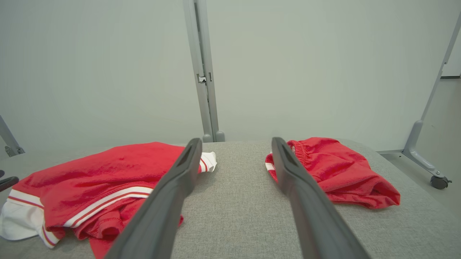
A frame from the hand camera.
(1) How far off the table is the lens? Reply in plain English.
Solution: The lens's height over the table is 22.0 centimetres.
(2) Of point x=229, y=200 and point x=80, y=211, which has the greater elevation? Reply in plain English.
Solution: Of point x=229, y=200 and point x=80, y=211, point x=80, y=211 is higher.
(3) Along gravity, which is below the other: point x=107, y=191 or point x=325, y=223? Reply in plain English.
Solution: Of point x=107, y=191 and point x=325, y=223, point x=107, y=191 is lower.
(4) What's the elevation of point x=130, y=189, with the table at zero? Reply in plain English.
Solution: Point x=130, y=189 is 3.0 centimetres above the table.
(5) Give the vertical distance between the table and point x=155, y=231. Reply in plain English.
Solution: Relative to the table, the height of point x=155, y=231 is 16.7 centimetres.
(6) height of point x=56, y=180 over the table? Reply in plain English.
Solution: Point x=56, y=180 is 3.0 centimetres above the table.
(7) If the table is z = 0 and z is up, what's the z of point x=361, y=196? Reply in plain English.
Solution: Measured up from the table, point x=361, y=196 is at 2.2 centimetres.
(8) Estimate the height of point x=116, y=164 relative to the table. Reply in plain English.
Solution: Measured up from the table, point x=116, y=164 is at 5.3 centimetres.
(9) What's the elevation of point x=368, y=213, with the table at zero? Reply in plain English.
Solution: Point x=368, y=213 is 0.0 centimetres above the table.
